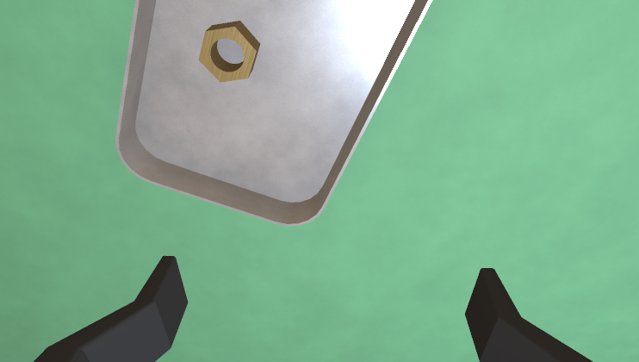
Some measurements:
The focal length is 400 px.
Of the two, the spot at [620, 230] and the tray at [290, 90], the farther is the spot at [620, 230].
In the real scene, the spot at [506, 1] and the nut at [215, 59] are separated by 22.0 centimetres, point to point.
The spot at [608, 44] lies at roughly 30.5 centimetres from the camera.
